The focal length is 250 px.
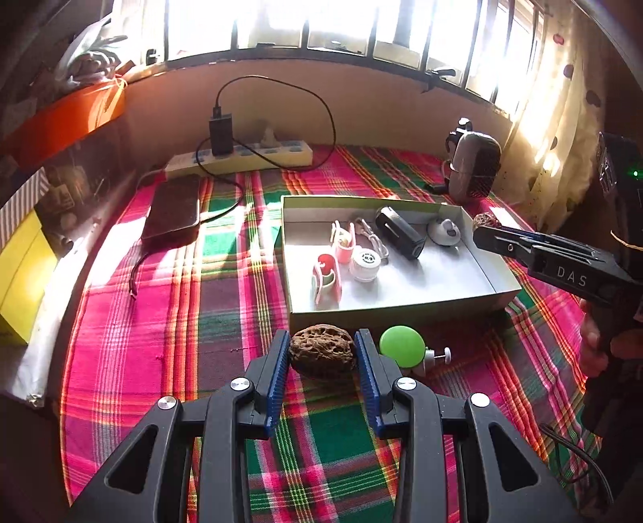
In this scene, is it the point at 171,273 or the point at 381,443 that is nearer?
the point at 381,443

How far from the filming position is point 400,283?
23.4 cm

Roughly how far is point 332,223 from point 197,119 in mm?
373

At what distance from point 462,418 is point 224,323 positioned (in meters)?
0.176

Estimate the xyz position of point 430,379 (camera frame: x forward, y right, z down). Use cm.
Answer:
(17.0, 8.6, 8.3)

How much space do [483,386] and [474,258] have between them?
171 mm

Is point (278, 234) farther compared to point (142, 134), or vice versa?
point (142, 134)

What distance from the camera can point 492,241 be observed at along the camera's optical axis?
156mm

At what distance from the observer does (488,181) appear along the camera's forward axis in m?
0.356

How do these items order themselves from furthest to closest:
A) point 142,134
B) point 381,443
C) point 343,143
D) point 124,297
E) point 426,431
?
point 343,143 > point 142,134 > point 124,297 > point 381,443 > point 426,431

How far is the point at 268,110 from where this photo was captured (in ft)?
1.356

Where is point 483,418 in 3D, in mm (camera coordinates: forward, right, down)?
(55, 50, 45)

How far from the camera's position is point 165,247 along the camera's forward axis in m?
0.234

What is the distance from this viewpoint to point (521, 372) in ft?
0.564

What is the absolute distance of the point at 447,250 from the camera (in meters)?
0.278

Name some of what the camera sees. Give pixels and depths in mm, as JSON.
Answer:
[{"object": "plaid cloth", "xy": [169, 322], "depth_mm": 179}, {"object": "white box", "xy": [402, 318], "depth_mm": 185}, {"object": "walnut", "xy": [322, 356], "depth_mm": 101}]

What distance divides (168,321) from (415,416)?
197 mm

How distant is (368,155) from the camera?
1.569 feet
